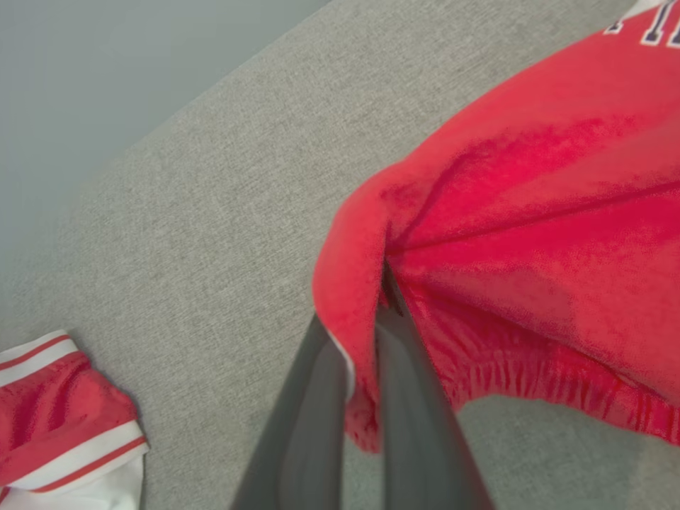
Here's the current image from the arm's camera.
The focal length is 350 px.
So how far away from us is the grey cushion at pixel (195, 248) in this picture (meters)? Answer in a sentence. The z-distance from the camera to the grey cushion at pixel (195, 248) is 0.189 m.
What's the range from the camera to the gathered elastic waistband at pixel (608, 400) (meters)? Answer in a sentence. Measured from the camera, the gathered elastic waistband at pixel (608, 400) is 0.116 m away.
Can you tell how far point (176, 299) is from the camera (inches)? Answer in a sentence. Measured from the camera, point (176, 299) is 7.3 in away.
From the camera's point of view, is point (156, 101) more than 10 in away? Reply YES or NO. YES.
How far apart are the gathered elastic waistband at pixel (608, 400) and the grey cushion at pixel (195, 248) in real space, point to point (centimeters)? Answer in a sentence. Measured point to point, the gathered elastic waistband at pixel (608, 400) and the grey cushion at pixel (195, 248) are 19.4 cm apart.
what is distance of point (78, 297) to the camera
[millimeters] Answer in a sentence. The camera is separated from point (78, 297) by 214 mm.
